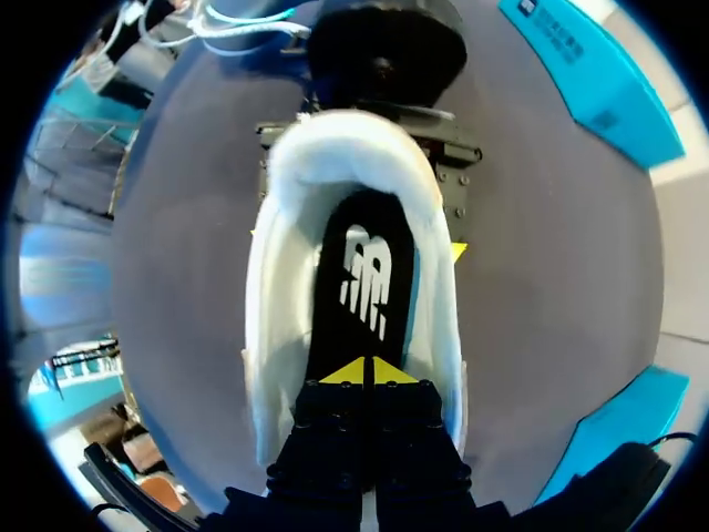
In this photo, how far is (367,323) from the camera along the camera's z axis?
0.12 m

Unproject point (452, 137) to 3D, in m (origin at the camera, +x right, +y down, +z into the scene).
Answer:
(0.046, -0.075, 0.109)

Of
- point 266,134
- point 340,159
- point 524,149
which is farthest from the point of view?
point 524,149

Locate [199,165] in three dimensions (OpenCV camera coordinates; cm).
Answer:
(-17.0, -10.7, 17.0)

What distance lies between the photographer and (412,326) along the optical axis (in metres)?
0.12

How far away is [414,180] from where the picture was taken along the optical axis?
0.198 feet

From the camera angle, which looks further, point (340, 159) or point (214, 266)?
point (214, 266)

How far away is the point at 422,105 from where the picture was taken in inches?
4.13

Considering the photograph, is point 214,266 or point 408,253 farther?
point 214,266

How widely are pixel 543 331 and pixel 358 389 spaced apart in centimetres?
18.7

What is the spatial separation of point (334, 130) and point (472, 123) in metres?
0.19

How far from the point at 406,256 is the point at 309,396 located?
0.265 feet

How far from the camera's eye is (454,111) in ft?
0.56

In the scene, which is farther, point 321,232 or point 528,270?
point 528,270

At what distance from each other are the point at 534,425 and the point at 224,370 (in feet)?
1.07

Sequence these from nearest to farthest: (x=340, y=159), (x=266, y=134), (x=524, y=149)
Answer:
(x=340, y=159)
(x=266, y=134)
(x=524, y=149)

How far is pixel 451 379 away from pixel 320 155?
93 millimetres

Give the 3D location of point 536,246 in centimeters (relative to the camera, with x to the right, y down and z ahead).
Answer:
(14.9, -2.3, 16.9)

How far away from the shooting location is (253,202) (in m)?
0.17

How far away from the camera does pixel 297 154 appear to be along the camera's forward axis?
0.178ft

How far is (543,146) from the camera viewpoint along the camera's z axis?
0.552ft

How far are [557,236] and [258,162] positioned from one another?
28.3cm

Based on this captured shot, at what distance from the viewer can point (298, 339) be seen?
119mm
